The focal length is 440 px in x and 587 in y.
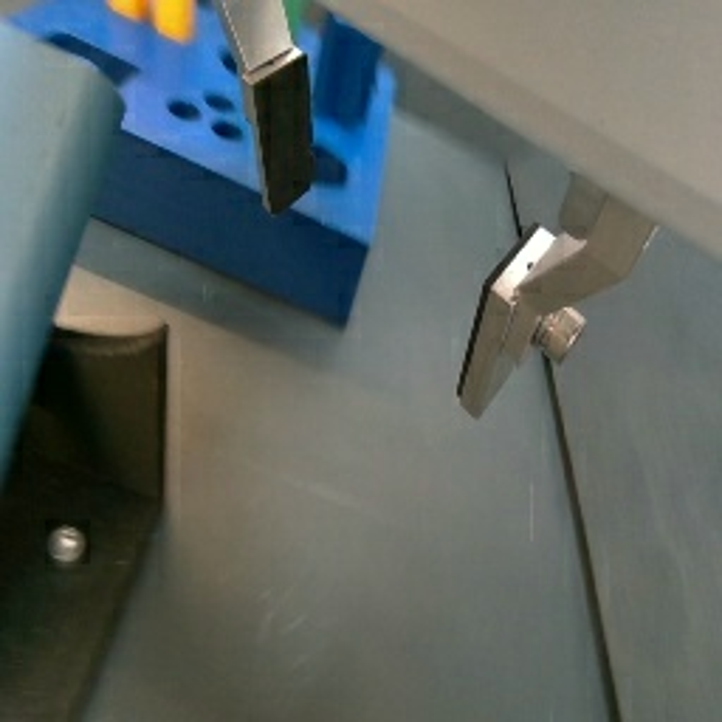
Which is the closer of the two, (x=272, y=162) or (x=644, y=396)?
(x=272, y=162)

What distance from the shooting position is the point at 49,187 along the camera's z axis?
0.414 ft

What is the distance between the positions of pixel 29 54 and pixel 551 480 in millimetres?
280

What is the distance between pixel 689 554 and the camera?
8.13 inches

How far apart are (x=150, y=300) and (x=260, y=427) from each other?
84mm

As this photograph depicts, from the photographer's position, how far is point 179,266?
0.259m

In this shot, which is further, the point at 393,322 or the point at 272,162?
the point at 393,322

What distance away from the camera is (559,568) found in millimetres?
230

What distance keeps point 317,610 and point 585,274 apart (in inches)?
5.57

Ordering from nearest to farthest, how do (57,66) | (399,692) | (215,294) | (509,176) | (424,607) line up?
(57,66) < (399,692) < (424,607) < (215,294) < (509,176)

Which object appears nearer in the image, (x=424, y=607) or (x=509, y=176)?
(x=424, y=607)

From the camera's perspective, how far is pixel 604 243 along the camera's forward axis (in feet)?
0.282

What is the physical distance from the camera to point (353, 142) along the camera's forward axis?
303 mm

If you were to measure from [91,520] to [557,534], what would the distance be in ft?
0.745

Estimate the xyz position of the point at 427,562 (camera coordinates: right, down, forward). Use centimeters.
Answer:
(3.5, 7.2, 20.8)

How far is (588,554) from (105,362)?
9.37 inches

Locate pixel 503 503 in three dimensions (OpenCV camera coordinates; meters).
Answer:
(0.083, 0.059, 0.241)

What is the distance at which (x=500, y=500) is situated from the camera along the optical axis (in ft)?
0.793

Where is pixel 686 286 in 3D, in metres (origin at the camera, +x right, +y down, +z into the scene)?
(0.220, -0.037, 0.287)

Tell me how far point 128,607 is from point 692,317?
1.075 ft

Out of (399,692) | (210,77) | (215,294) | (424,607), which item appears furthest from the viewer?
(210,77)

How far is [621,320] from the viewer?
302 mm

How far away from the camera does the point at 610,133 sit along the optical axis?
0.064m
